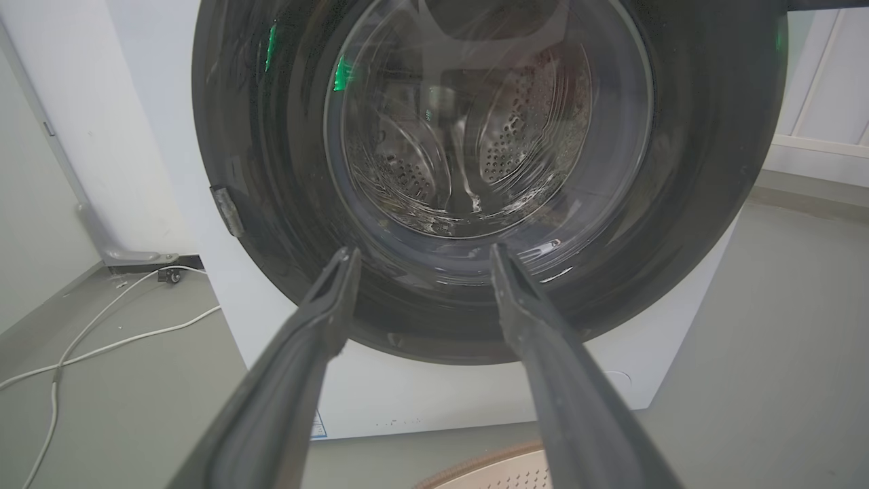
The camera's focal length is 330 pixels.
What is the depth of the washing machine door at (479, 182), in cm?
30.0
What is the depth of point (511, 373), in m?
0.48
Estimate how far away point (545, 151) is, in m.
0.39
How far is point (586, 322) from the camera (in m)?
0.38
